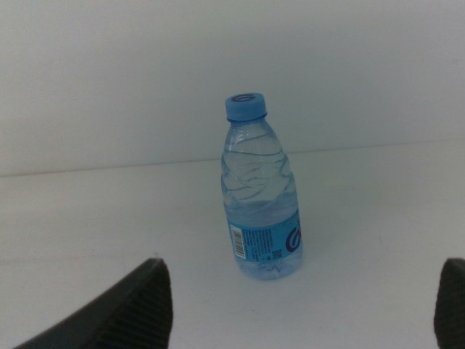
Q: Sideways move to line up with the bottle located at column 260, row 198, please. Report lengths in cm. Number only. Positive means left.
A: +2.3
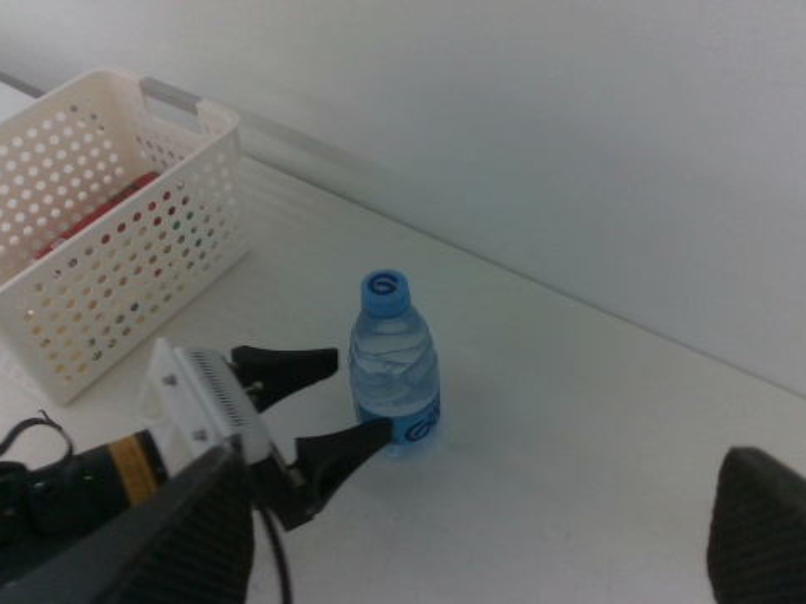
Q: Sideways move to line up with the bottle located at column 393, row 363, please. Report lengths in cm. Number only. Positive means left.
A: +3.8
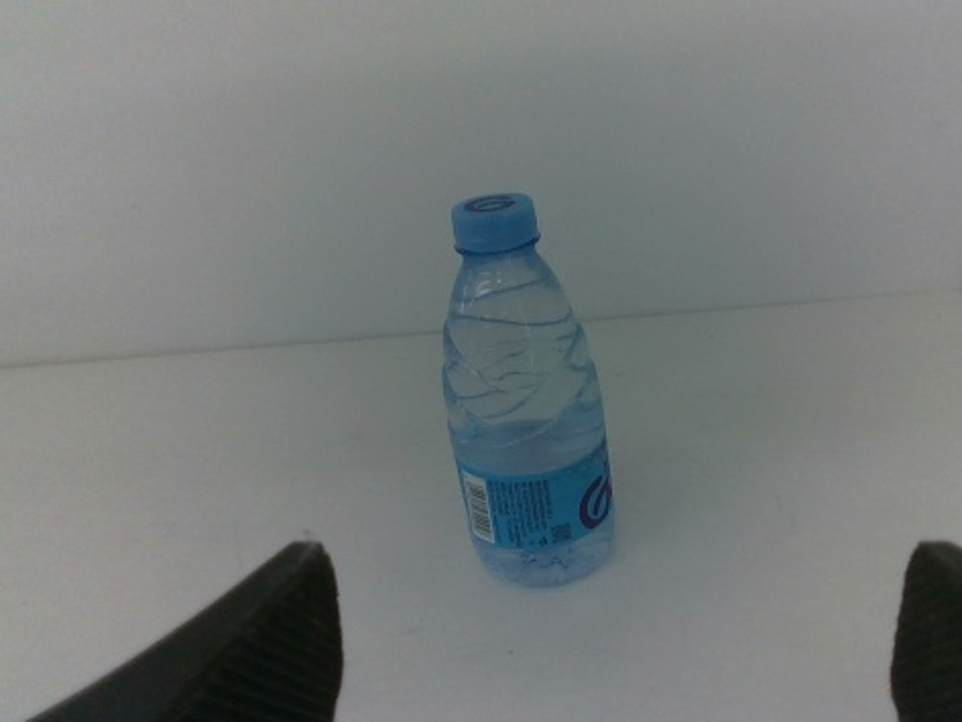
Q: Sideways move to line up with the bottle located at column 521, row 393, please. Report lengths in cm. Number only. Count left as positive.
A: +2.5
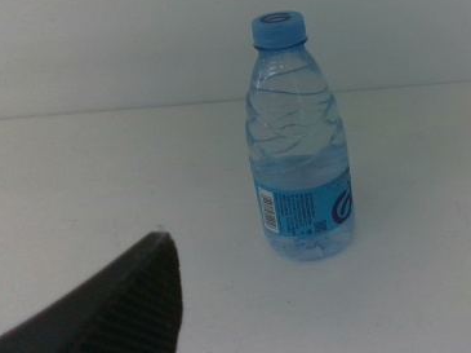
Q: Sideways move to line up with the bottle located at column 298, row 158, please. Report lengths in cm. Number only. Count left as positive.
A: +2.3
